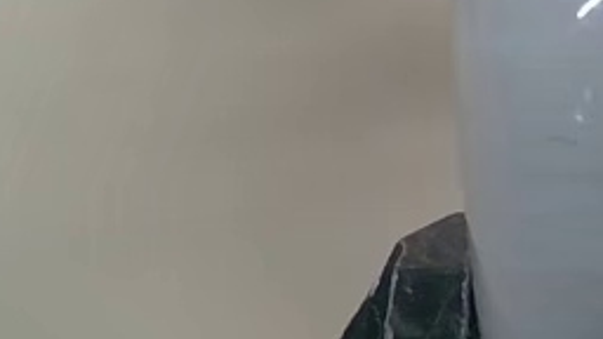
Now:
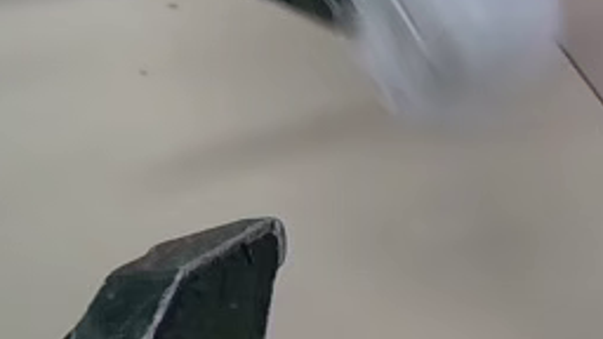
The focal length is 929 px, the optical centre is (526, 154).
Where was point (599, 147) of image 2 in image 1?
hidden
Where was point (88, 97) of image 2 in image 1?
out of view
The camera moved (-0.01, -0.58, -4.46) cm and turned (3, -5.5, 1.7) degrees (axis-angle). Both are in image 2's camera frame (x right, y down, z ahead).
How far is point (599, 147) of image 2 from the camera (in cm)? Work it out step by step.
Match in image 1: hidden, so can't triangulate
Depth by eye ≈ 27.7 cm
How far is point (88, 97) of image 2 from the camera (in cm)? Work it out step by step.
Match in image 1: out of view, so can't triangulate
Depth by eye ≈ 23.9 cm
